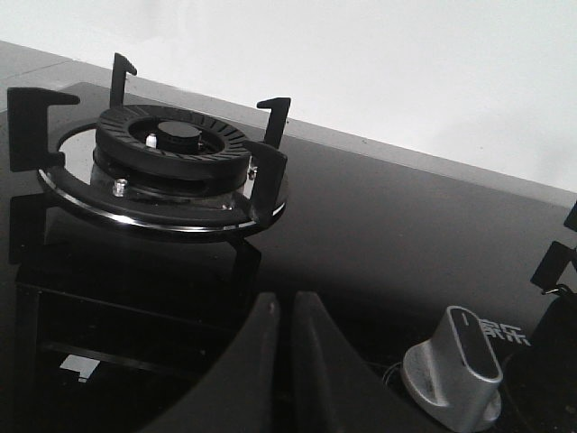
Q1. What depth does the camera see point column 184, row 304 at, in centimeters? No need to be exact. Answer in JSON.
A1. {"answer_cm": 21}

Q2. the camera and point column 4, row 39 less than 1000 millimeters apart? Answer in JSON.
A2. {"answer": true}

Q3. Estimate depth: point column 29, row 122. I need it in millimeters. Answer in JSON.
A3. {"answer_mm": 250}

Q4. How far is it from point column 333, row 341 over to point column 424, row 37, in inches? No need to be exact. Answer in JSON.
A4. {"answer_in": 21}

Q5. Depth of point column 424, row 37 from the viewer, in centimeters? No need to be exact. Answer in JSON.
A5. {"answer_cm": 54}

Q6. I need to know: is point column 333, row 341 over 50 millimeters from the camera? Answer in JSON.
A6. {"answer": true}

